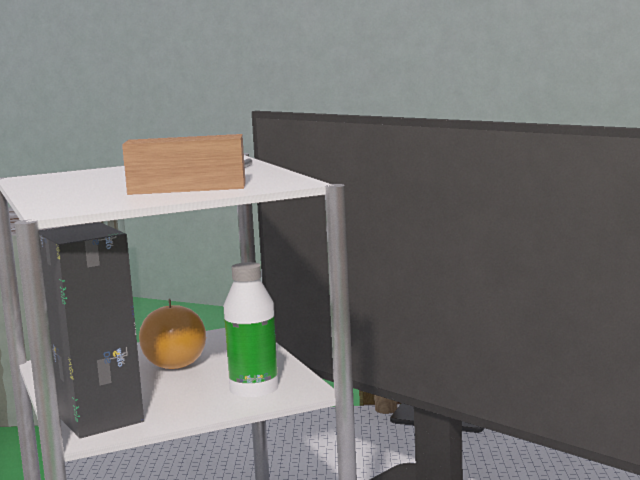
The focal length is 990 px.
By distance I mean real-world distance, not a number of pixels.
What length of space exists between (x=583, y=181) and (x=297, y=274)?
0.452m

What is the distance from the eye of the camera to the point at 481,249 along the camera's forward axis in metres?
1.093

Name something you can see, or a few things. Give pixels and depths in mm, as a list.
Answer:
- bottle (250,334): 1013 mm
- box (92,327): 932 mm
- block (184,164): 967 mm

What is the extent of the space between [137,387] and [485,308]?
395mm

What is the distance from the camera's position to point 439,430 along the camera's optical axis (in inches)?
47.33

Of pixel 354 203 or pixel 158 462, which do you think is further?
pixel 158 462

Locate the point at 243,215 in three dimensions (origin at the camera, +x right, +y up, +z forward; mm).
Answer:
(-96, 31, 1238)

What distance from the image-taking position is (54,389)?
0.890 m

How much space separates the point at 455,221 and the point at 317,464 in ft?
1.504

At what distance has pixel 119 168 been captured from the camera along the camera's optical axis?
1.157 metres

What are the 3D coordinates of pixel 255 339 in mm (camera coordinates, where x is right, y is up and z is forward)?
(-66, -102, 1015)

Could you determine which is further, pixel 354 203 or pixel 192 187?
pixel 354 203

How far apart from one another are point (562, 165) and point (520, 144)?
5.3 centimetres

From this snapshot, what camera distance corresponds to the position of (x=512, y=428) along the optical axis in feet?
3.644

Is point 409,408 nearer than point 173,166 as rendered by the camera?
No

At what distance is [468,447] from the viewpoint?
1412mm

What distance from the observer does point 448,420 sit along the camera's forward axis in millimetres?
1189

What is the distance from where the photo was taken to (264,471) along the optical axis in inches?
51.78
